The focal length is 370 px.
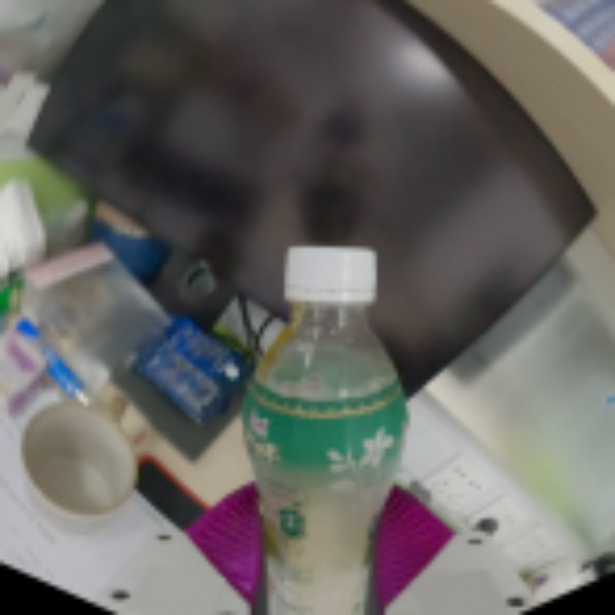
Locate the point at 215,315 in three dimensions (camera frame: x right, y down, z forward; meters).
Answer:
(-0.119, 0.010, 0.463)

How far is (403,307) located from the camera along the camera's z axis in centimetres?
36.6

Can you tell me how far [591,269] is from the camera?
0.367 meters

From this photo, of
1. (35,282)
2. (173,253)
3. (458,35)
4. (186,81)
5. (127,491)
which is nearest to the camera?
(127,491)

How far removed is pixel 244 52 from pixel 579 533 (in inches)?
35.01

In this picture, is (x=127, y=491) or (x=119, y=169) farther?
(x=119, y=169)

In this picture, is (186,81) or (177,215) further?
(177,215)

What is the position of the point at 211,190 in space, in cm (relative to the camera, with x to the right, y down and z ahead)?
(-9.0, -11.1, 32.4)

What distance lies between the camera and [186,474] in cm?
33.7

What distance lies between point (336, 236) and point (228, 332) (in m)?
0.254

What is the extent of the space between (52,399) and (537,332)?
0.581 meters

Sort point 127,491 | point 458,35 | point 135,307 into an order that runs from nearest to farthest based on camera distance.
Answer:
point 127,491
point 458,35
point 135,307

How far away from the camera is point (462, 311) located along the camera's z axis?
0.362 metres

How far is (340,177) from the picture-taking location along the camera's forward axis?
312 millimetres

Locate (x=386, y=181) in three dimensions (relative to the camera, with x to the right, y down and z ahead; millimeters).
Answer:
(70, -113, 310)

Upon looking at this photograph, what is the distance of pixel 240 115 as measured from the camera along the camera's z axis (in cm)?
29.0

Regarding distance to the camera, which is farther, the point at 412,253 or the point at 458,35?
the point at 412,253

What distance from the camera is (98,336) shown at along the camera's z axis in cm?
32.2

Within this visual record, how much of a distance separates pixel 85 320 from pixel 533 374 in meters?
0.559

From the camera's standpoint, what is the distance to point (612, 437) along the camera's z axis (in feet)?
1.310

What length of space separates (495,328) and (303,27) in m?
0.421

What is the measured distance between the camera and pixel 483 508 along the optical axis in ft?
1.497
